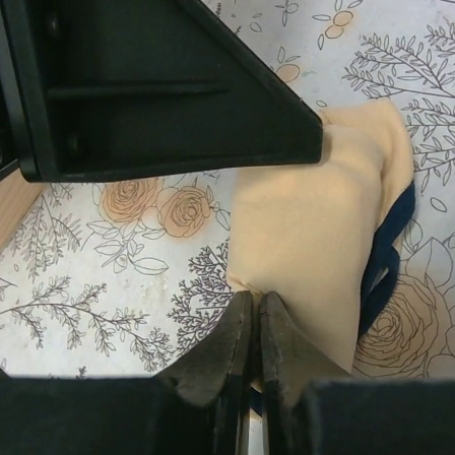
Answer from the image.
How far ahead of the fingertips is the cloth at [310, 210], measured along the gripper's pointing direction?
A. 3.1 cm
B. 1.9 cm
B

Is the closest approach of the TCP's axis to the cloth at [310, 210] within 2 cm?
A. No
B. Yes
A

